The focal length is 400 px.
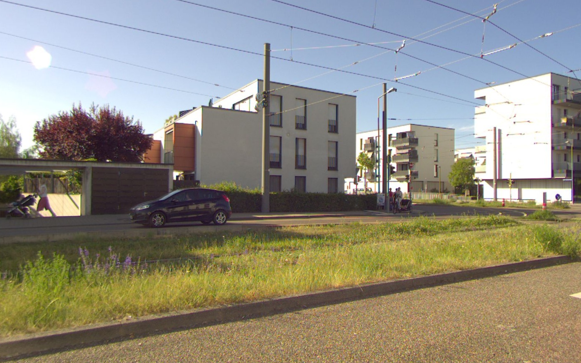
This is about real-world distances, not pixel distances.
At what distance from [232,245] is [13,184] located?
3446 centimetres

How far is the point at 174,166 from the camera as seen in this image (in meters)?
26.9

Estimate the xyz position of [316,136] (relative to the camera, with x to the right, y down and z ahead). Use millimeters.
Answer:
(2015, -3435, 32059)

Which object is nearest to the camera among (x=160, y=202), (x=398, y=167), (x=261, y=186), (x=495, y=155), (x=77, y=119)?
(x=160, y=202)

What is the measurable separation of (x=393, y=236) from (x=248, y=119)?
1853 centimetres

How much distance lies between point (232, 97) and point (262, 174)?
35.0 feet

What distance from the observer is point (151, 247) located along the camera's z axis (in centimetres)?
938

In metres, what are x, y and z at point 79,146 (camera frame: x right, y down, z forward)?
(-14.15, -2.28, 26.44)

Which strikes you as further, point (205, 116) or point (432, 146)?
point (432, 146)

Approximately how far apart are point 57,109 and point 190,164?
10834 mm

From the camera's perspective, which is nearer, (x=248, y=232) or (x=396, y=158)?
(x=248, y=232)

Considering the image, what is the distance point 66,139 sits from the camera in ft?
86.5

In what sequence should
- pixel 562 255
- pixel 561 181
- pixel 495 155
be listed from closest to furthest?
1. pixel 562 255
2. pixel 561 181
3. pixel 495 155

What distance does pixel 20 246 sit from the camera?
9.07 meters

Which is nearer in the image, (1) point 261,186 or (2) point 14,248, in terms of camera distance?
(2) point 14,248

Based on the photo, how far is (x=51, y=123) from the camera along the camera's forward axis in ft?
89.5

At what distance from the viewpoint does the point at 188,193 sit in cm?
1587

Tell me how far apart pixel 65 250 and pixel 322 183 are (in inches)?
982

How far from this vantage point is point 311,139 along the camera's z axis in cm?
3177

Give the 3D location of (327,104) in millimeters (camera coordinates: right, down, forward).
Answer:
(2939, -6015, 32964)

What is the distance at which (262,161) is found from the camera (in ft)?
80.4

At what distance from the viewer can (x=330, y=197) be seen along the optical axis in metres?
27.6

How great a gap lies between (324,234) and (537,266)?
18.5 feet
